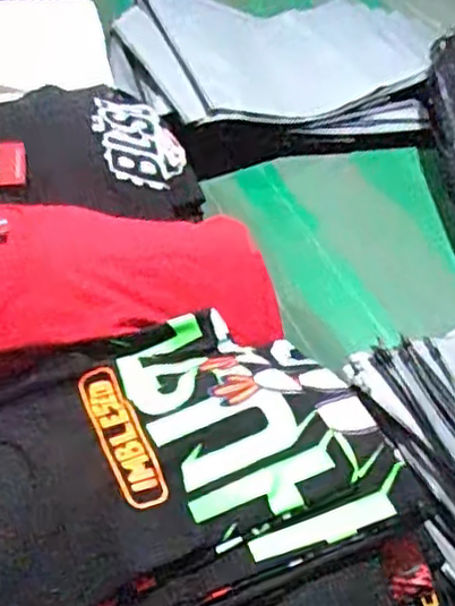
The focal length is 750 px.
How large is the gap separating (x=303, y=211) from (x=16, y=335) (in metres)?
0.578

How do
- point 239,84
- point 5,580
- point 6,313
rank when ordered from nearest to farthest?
1. point 5,580
2. point 6,313
3. point 239,84

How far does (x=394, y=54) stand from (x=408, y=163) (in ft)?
1.517

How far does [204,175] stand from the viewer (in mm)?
1088

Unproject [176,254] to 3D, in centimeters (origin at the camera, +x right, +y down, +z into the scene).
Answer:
(-4.3, -4.0, 65.4)

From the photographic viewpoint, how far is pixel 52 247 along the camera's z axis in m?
0.625

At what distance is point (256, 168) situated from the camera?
42.25 inches

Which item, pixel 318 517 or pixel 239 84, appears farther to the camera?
pixel 239 84

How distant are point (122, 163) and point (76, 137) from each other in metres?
0.053

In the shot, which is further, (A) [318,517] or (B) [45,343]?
(B) [45,343]

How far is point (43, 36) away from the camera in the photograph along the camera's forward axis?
3.569 feet

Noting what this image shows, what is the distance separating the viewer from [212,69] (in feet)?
4.341

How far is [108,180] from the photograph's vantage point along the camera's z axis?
0.806 m

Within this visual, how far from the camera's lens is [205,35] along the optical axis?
1277 millimetres

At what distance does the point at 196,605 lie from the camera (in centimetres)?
44.6

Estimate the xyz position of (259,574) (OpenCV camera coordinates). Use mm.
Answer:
(20, 173, 460)

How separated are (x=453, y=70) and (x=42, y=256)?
0.693m

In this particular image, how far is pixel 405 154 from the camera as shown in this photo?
1.111 metres

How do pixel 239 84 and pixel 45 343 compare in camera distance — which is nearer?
pixel 45 343

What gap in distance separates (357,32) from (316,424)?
109.3cm

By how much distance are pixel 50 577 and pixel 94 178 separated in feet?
1.479

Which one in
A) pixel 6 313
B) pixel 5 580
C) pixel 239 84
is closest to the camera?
pixel 5 580

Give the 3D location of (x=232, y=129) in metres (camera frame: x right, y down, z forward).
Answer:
(0.009, -0.230, 1.050)
